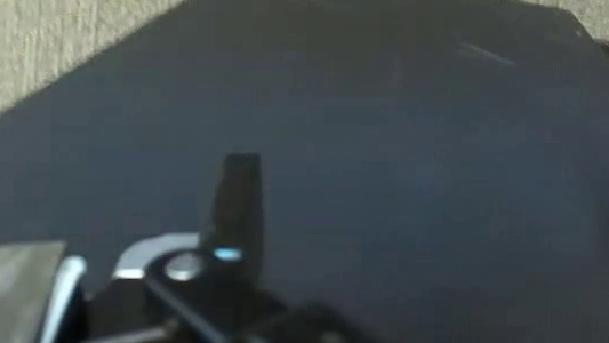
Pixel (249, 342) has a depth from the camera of 9 cm.
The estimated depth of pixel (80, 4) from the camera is 100 cm.
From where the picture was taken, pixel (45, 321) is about 11 cm away.
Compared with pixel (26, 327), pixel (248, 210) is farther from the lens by 3 cm.
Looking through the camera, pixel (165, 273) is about 12 cm away.
